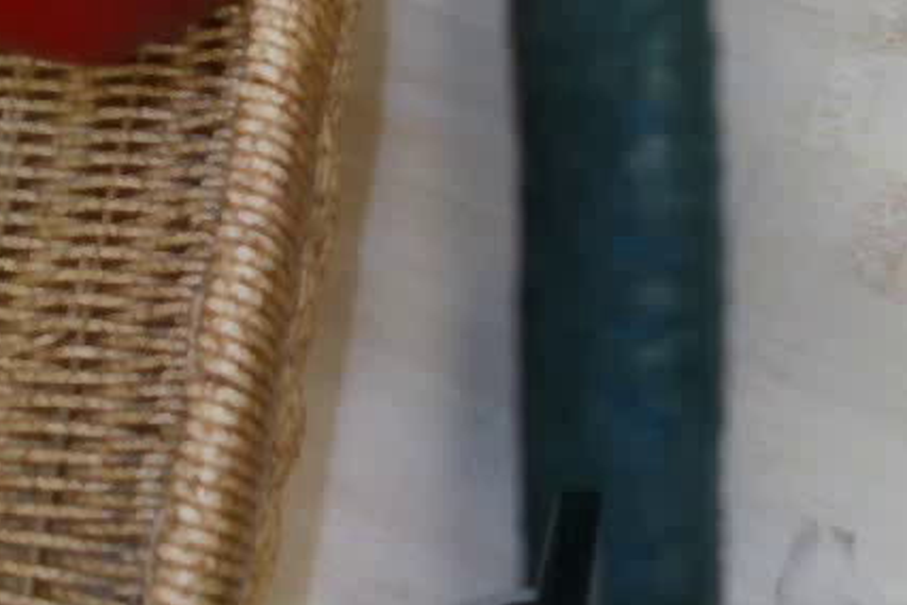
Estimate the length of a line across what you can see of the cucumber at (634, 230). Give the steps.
True span ≈ 3.5 cm
Edge pixels: (522, 233), (720, 228)
Span in pixels = √((720 − 522)² + (233 − 228)²) = 198 px
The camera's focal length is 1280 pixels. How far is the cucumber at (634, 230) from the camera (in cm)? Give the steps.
Depth = focal length × true span / span in pixels = 1280 × 3.5 / 198 = 22.6 cm
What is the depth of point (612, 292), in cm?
21.2
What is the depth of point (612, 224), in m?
0.216
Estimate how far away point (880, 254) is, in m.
0.254
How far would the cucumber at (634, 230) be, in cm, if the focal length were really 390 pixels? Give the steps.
Depth = focal length × true span / span in pixels = 390 × 3.5 / 198 = 6.9 cm
